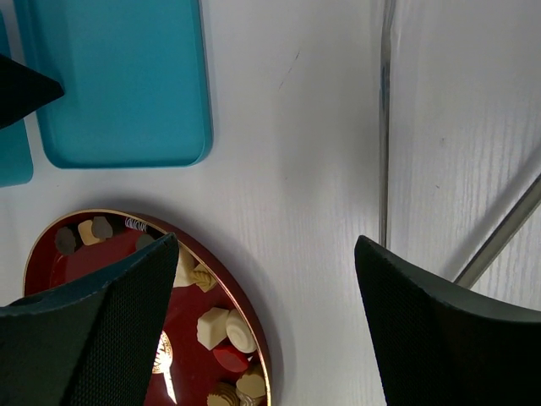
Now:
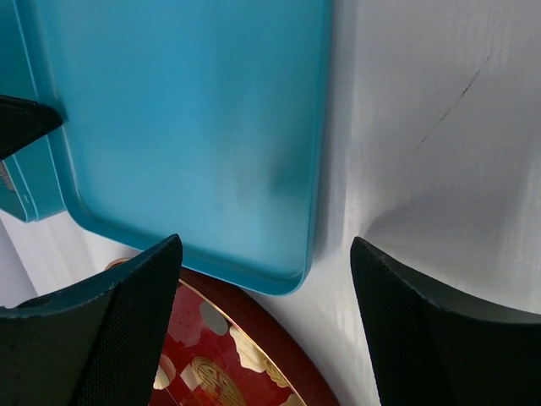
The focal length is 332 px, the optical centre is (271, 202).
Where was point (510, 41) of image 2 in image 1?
[312, 30]
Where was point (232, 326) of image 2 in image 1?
hidden
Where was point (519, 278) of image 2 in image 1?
[335, 150]
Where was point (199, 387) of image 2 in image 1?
hidden
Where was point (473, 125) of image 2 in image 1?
[303, 70]
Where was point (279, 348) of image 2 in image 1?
[203, 253]
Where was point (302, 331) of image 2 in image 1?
[220, 243]
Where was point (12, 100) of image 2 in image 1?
moved
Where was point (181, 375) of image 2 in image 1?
hidden
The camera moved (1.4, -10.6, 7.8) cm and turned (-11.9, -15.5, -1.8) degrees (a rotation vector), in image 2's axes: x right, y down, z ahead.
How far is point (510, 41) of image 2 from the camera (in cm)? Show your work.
Match in image 1: (312, 30)
Lens distortion: small
Corrected for the turn = (312, 30) rotated by (11.9, 15.5, 1.8) degrees = (432, -87)
Parallax in y = -87 - 41 = -128 px
Pixels from centre = -87 - 202 = -289 px
Depth = (focal length * move down - pixels from centre * move ahead) / parallax = (332 * (-10.6) - (-289) * 7.8) / (-128) = (-3519.2 - (-2254.2)) / (-128) = -1265 / (-128) = 9.9 cm
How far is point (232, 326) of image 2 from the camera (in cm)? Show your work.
Match in image 1: hidden, so can't triangulate
Estimated depth: about 22.3 cm
